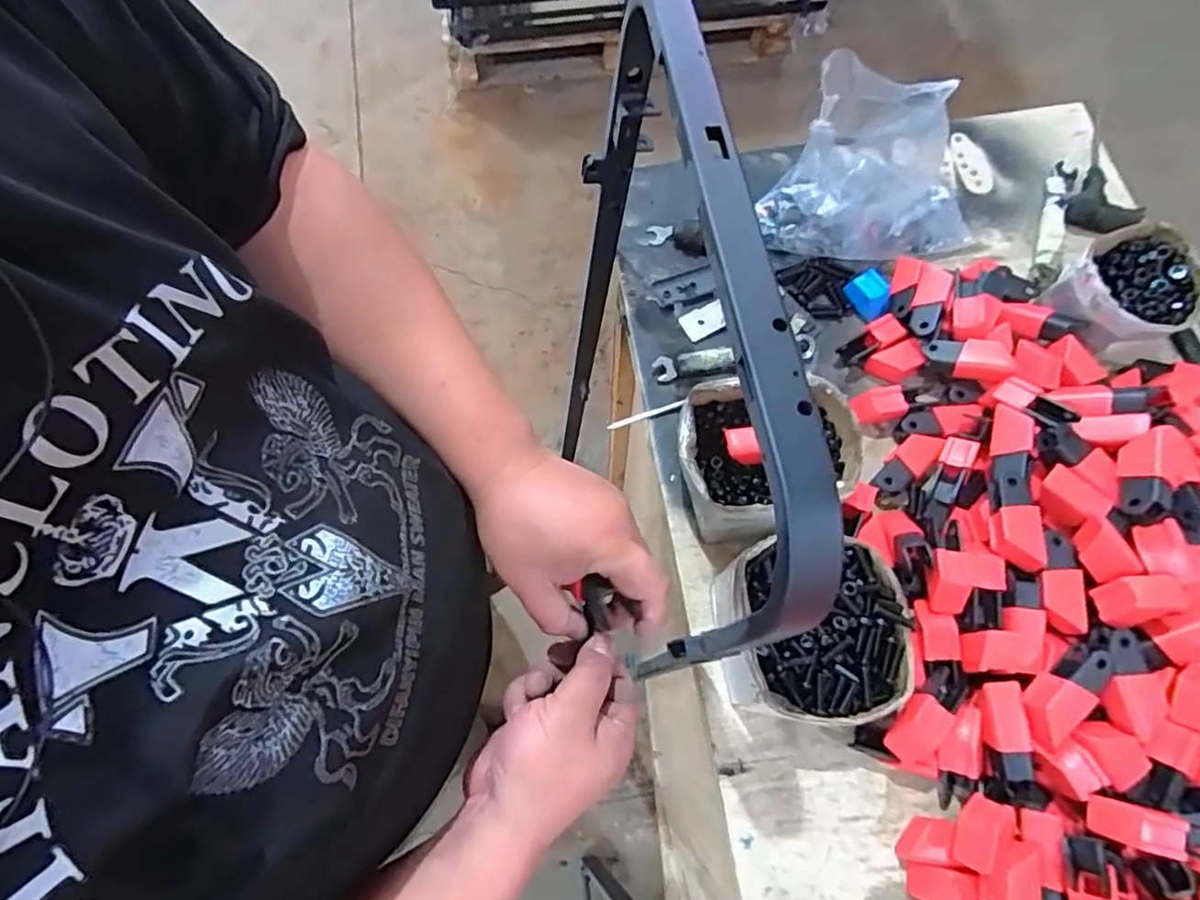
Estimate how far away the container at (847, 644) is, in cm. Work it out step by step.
Endpoints: (713, 614), (911, 614)
True size ≈ 18.0 cm
Size in the image = 911 − 713 = 198 px
Focal length ≈ 620 px
Distance from the camera = focal length × true size / size in the image = 620 × 18.0 / 198 = 56.4 cm
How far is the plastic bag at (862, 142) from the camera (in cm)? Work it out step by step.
Endpoints: (755, 210), (961, 210)
True size ≈ 23.7 cm
Size in the image = 961 − 755 = 206 px
Distance from the camera = focal length × true size / size in the image = 620 × 23.7 / 206 = 71.3 cm
